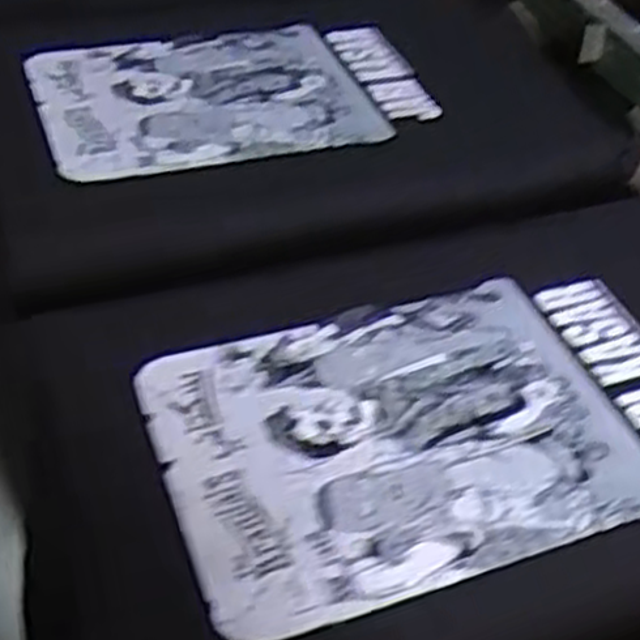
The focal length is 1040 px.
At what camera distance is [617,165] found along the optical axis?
1.021 meters

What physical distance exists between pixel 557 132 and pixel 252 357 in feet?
1.363

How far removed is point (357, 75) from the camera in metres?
1.119

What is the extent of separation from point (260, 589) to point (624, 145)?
23.86 inches

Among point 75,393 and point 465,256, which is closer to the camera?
point 465,256

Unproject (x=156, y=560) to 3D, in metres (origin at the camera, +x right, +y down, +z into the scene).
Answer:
(-0.311, 0.461, 2.051)

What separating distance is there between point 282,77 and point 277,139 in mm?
106

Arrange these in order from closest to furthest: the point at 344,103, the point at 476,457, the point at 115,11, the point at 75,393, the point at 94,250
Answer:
1. the point at 476,457
2. the point at 94,250
3. the point at 344,103
4. the point at 115,11
5. the point at 75,393

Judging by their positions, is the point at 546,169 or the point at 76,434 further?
the point at 76,434

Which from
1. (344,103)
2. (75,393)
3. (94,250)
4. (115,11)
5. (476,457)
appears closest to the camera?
(476,457)

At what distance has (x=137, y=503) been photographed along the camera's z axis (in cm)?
203.0

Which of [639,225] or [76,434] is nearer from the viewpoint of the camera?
[639,225]

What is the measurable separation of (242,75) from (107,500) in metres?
1.159

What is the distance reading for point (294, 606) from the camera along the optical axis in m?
0.621

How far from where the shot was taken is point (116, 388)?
1925 mm

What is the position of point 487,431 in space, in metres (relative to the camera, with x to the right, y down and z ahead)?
(0.119, 0.079, 0.736)

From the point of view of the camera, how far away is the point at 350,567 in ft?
2.124

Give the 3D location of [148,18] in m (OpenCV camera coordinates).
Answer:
(-0.190, -0.336, 1.176)

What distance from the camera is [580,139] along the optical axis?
1.006 m

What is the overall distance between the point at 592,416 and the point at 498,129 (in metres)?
0.373

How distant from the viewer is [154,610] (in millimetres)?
2066

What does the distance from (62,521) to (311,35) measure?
1.240 m

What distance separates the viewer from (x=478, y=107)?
3.488ft
